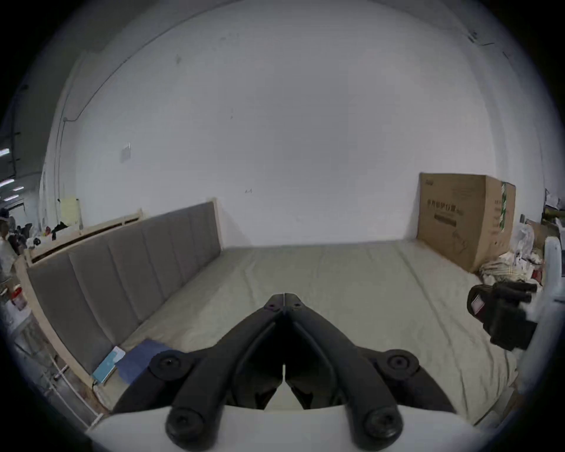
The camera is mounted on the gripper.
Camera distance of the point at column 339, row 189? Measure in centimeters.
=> That's 105.7 centimeters.
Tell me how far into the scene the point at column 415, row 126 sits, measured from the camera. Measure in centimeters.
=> I'd say 83.1 centimeters.
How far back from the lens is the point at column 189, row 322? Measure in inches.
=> Around 19.0 inches.
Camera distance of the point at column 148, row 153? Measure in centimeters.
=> The depth is 113.7 centimeters.
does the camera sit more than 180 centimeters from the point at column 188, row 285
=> no
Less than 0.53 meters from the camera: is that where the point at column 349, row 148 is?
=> no
